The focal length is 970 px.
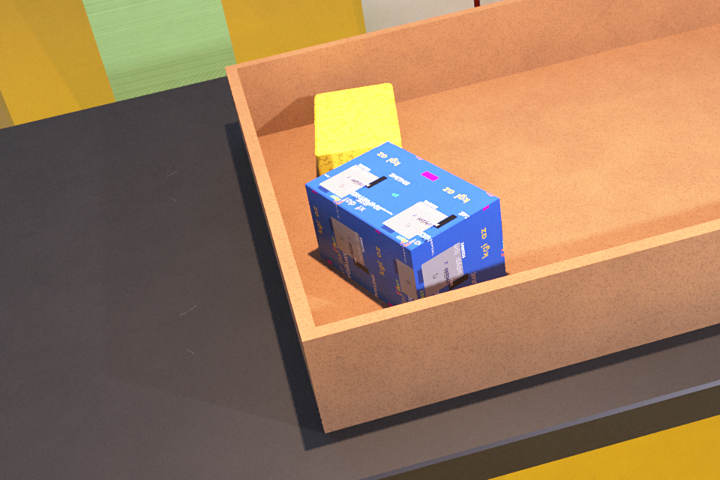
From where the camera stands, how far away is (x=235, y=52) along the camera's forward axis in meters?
2.93

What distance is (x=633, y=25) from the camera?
0.94 m

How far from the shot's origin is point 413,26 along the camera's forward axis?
886mm

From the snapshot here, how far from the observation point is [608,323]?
59.7 centimetres

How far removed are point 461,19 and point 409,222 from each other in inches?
12.74

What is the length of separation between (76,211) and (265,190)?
24.7cm

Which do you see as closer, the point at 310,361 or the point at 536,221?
the point at 310,361

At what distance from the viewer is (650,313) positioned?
600 mm

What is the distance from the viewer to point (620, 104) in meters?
0.86

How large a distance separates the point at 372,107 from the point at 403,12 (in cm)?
120.3

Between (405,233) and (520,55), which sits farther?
(520,55)

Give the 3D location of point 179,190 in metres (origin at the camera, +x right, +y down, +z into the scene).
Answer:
(-0.160, -0.043, 0.858)

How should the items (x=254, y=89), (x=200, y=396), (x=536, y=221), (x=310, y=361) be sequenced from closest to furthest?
(x=310, y=361) < (x=200, y=396) < (x=536, y=221) < (x=254, y=89)

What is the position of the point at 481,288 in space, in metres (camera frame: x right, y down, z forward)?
(0.071, 0.028, 0.565)

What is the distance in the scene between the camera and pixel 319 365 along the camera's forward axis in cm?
56.3

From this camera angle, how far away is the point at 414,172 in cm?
69.0

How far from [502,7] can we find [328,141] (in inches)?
8.93
